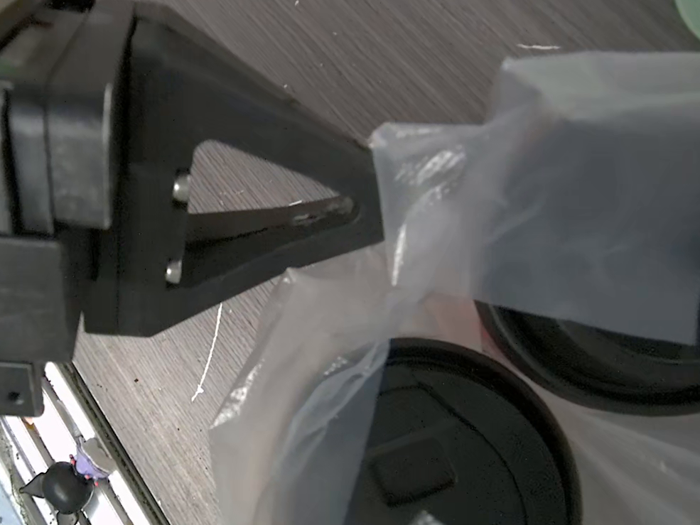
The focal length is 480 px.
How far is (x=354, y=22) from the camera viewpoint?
0.366m

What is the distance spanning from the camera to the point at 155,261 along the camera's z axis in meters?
0.114

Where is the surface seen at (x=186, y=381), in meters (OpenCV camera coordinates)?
(-0.115, 0.079, 0.319)

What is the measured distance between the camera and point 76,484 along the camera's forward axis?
279 mm

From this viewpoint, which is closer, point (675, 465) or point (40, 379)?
point (40, 379)

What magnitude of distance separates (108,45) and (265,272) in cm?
6.6

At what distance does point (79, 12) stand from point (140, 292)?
0.063 m

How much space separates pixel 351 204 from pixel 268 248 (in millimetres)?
24

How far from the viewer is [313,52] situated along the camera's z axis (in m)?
0.362

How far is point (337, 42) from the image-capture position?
364 millimetres

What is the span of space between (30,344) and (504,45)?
348 mm

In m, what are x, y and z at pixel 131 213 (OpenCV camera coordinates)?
(-0.051, -0.011, 0.104)

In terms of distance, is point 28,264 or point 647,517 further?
point 647,517

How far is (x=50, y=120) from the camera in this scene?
0.074 meters

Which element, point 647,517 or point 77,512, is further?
point 647,517

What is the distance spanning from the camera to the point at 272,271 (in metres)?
0.136

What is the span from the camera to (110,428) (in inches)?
12.81

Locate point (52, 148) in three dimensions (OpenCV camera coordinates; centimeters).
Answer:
(-5.1, -1.9, 7.5)

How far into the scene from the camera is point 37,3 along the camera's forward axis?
100 millimetres

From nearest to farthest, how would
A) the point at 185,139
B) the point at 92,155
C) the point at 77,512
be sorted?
the point at 92,155 → the point at 185,139 → the point at 77,512

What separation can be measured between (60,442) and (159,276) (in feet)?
0.920

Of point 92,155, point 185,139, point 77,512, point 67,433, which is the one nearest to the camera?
point 92,155
